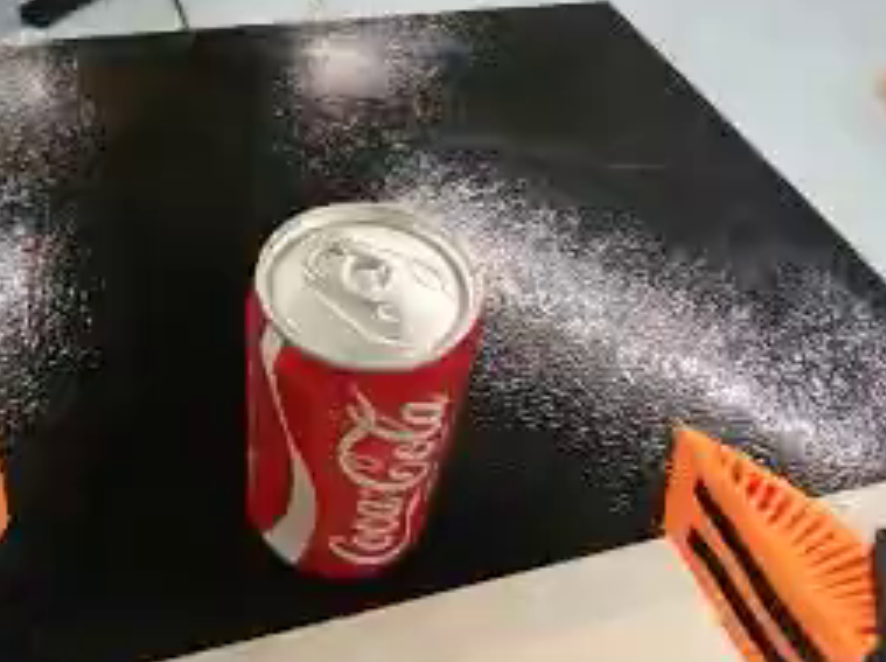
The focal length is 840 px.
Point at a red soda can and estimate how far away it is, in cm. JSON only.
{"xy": [365, 390], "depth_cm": 19.2}
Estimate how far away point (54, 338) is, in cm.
31.7
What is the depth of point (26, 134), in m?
0.400
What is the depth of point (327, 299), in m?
0.200
